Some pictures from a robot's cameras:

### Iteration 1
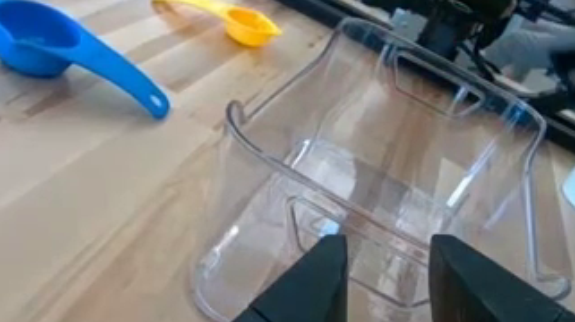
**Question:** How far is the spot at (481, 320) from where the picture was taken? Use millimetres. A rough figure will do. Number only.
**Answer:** 75


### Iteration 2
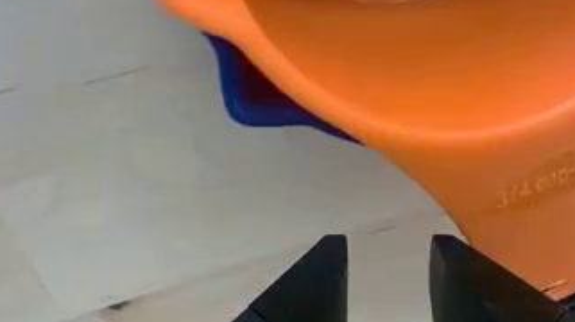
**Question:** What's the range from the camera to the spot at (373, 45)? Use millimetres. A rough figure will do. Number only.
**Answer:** 104


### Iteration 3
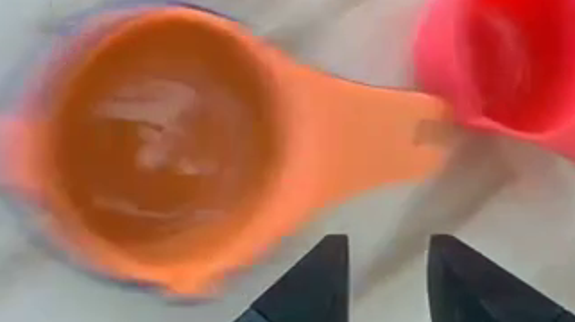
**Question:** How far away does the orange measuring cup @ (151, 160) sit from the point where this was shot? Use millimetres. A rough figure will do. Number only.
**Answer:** 214

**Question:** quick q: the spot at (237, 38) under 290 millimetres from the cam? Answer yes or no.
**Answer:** yes

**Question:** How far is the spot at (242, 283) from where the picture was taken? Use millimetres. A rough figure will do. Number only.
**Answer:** 240


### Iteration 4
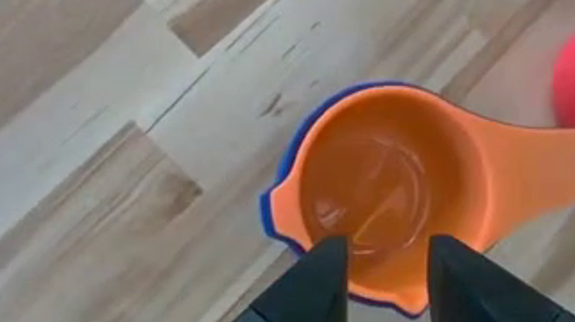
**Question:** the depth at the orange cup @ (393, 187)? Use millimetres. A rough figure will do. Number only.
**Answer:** 261

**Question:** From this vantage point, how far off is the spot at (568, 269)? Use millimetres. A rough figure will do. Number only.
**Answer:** 285


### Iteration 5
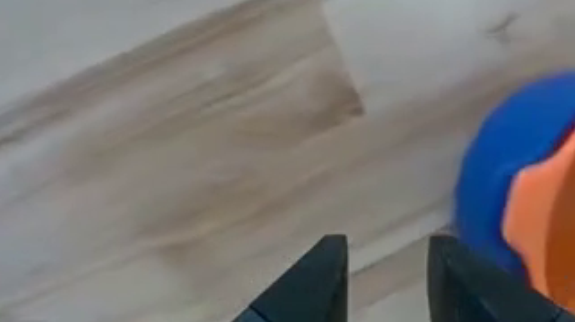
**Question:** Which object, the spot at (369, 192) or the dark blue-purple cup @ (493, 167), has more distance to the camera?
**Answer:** spot at (369, 192)

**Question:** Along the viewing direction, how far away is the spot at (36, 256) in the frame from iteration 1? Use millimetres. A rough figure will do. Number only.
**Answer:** 295

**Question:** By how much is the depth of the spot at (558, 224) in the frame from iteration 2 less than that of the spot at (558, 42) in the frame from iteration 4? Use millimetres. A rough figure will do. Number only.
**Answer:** 195


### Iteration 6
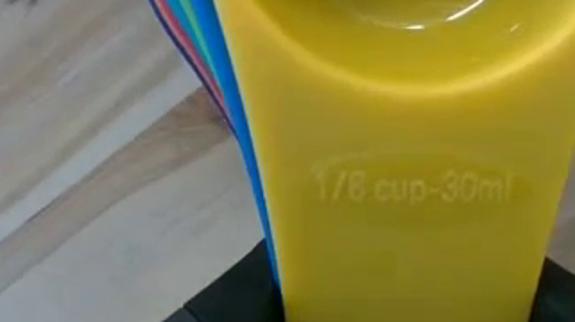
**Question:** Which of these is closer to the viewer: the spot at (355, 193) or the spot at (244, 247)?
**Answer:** spot at (355, 193)

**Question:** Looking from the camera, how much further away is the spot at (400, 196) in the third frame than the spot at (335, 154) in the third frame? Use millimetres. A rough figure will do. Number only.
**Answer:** 70

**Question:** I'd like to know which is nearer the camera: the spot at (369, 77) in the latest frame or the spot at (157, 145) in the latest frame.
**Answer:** spot at (369, 77) in the latest frame

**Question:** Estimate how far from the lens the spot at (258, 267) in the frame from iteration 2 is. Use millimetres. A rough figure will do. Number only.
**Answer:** 167

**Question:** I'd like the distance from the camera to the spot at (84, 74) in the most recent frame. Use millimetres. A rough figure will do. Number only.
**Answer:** 170

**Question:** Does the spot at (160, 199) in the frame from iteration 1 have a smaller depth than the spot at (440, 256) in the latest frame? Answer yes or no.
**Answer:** no

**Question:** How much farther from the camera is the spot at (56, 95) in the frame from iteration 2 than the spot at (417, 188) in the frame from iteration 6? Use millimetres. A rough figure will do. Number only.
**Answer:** 61

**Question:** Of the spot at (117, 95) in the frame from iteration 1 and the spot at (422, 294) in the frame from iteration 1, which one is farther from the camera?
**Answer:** spot at (117, 95) in the frame from iteration 1

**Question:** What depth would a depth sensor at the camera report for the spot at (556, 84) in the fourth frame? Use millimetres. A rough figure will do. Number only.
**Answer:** 286

